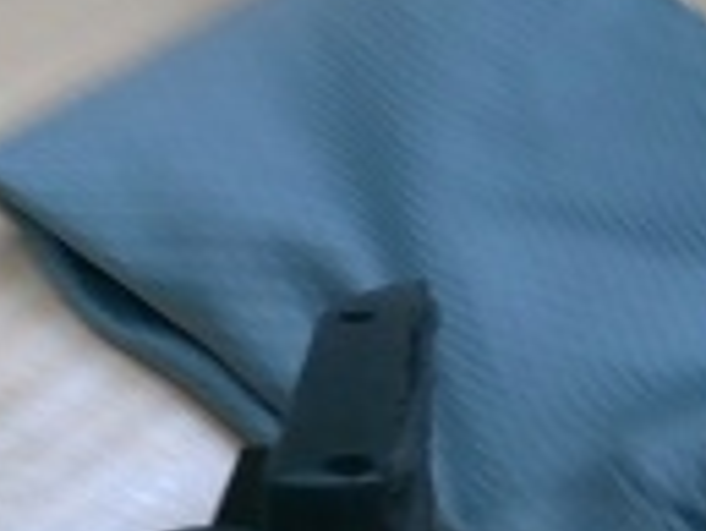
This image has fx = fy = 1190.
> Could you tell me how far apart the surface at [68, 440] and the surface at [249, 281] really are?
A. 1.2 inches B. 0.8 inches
A
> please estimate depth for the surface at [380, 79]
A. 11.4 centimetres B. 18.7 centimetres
B
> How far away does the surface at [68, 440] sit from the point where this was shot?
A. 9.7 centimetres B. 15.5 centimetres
B
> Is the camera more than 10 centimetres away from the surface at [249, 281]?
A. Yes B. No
A
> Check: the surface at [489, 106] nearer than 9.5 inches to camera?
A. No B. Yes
B
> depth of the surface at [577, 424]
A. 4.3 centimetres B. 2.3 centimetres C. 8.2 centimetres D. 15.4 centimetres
D
